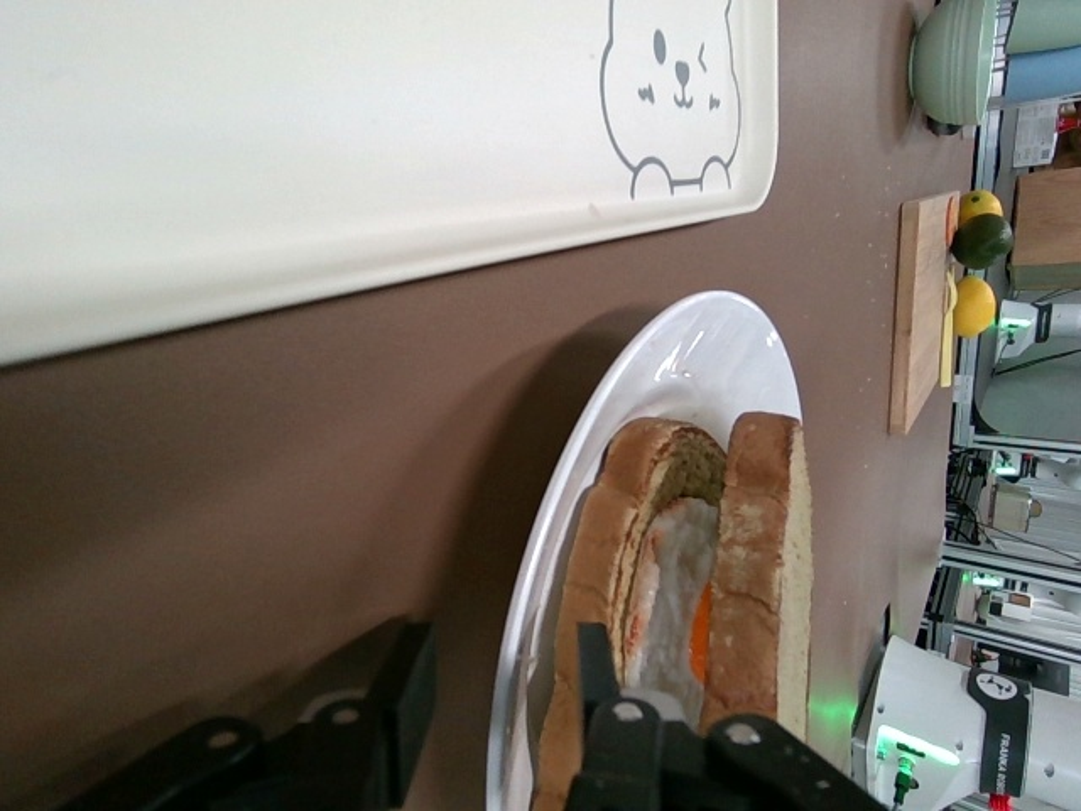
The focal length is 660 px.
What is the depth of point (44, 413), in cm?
9.5
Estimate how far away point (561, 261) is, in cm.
19.2
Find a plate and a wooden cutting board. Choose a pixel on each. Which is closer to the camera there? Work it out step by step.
Plate: pixel (706, 362), depth: about 23.1 cm
Wooden cutting board: pixel (929, 220), depth: about 67.1 cm
Depths: 23.1 < 67.1
Answer: plate
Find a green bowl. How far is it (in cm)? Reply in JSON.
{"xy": [951, 58], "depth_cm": 55.7}
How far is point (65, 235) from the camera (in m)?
0.093
